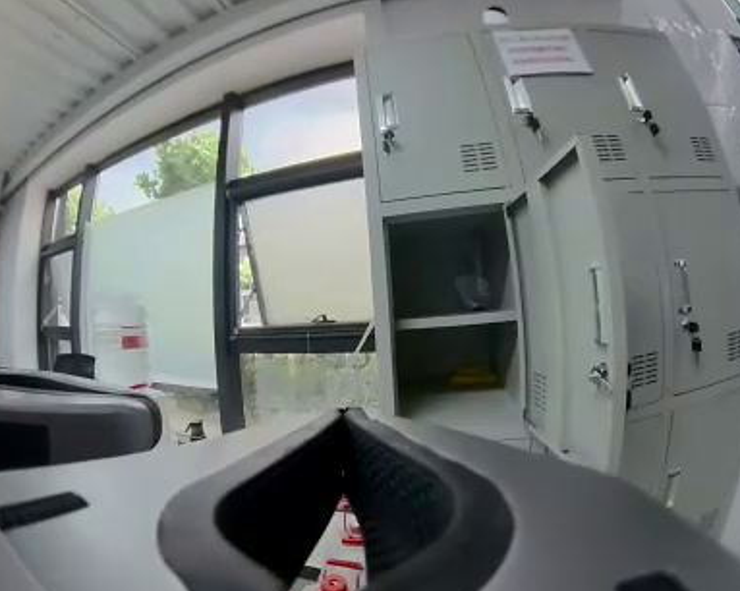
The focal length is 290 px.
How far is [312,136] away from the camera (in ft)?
4.755

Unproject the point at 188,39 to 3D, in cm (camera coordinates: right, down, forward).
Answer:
(-106.0, -149.2, 114.3)

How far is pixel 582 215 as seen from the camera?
1.010 ft

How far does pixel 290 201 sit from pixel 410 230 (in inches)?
39.40

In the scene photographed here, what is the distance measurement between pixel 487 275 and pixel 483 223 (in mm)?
147

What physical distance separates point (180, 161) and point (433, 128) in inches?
74.49

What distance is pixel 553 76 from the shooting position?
0.490m

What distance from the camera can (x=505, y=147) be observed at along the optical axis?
516 millimetres

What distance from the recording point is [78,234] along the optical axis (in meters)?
1.796

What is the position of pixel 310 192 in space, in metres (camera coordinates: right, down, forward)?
(-0.318, -0.550, 1.466)

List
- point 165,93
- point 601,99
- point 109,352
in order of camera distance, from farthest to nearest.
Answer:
point 165,93 → point 109,352 → point 601,99

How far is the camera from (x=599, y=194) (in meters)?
0.273

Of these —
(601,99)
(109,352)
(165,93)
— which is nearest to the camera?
(601,99)

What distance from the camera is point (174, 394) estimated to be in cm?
165.2

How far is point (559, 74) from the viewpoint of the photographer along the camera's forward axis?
1.596ft

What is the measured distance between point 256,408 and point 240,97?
194.1cm

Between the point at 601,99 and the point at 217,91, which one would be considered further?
the point at 217,91

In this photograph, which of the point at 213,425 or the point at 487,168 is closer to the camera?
the point at 487,168

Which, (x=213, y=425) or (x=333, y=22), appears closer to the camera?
(x=333, y=22)

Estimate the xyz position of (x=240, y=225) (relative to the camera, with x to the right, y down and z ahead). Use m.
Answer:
(-0.741, -0.396, 1.537)

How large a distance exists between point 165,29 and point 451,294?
2.216 m

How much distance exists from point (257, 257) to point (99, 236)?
5.438 feet

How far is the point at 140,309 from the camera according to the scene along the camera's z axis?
1.077m
